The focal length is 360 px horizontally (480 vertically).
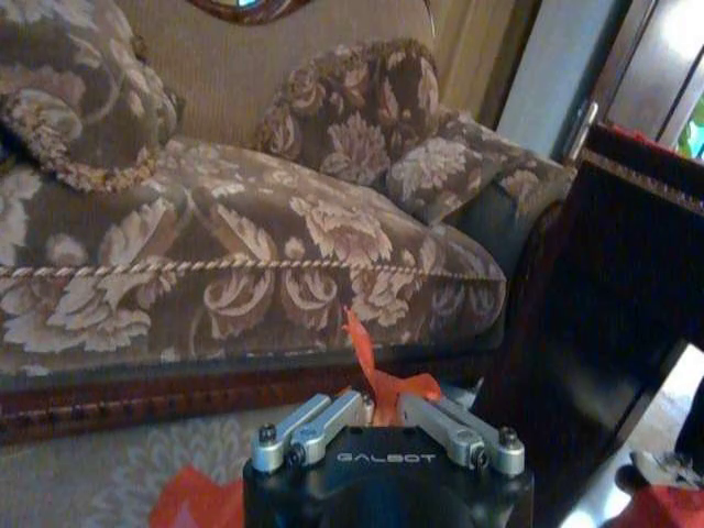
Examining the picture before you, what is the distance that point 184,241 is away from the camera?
0.652 metres

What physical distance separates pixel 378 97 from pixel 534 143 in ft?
4.966

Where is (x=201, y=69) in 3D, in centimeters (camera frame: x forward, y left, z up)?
(131.1, 57.3, 54.8)

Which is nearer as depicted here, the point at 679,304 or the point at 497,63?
the point at 679,304

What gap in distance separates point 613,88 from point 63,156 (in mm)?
2665

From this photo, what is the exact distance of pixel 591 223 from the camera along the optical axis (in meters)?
0.603

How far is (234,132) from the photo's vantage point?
4.490 ft

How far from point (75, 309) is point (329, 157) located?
0.941 metres

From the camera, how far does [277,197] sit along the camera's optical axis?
2.903 feet

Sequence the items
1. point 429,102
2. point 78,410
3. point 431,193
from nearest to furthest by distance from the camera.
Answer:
point 78,410, point 431,193, point 429,102

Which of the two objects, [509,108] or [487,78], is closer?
[509,108]

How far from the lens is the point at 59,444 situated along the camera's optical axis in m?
0.779

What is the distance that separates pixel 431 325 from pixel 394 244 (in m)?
0.221

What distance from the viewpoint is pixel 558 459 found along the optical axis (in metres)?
0.634

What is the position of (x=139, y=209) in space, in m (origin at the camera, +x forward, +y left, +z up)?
(0.633, 0.389, 0.078)

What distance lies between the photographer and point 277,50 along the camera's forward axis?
1462mm

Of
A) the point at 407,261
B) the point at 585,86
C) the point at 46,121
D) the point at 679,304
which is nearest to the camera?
the point at 679,304

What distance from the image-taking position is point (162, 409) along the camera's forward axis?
0.799m

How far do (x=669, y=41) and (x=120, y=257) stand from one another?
2751mm

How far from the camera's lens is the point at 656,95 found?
6.920 feet

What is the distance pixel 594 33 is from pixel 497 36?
36.33 inches

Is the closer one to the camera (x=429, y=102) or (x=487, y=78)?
(x=429, y=102)

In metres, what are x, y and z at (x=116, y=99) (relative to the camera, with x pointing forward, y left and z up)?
(0.659, 0.448, 0.235)
